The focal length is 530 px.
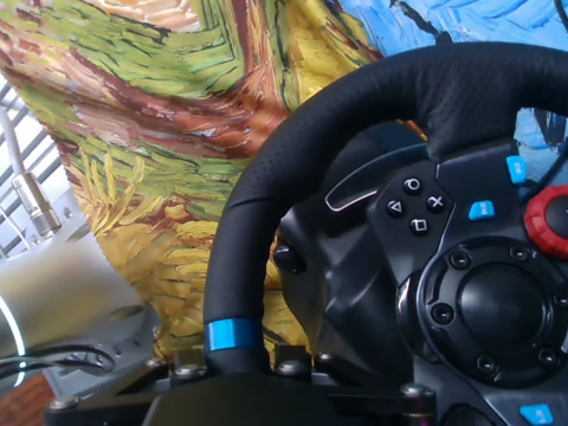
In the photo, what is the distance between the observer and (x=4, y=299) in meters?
0.499

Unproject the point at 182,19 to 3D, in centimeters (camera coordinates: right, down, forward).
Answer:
(-10.1, -19.2, 52.6)

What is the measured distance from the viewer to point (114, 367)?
0.645 meters

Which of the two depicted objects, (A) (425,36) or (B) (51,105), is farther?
(B) (51,105)

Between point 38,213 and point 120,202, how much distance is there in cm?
9.9

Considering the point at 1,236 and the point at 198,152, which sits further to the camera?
the point at 1,236

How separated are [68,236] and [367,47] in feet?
1.323

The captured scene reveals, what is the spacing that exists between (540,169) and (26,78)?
1.949 ft

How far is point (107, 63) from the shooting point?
1.926 ft

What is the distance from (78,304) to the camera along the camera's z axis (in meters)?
0.560

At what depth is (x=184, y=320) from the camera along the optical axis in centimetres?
58.3

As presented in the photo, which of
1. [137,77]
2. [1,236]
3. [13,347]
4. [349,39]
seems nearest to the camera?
[349,39]

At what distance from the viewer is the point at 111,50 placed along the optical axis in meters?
0.581

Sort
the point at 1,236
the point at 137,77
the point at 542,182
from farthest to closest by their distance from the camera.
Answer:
the point at 1,236 > the point at 137,77 > the point at 542,182

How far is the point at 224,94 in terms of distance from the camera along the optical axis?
1.709 ft

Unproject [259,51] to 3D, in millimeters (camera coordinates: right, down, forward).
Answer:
(-23, -150, 494)

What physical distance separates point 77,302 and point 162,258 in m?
0.103

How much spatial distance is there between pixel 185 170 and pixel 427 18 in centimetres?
29.5

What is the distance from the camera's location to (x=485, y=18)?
384 mm

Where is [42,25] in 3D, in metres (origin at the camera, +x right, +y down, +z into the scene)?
(-0.290, -0.225, 0.627)

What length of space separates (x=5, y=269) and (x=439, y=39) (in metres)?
0.457

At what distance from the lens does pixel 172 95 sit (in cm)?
55.0

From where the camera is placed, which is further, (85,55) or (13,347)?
(85,55)
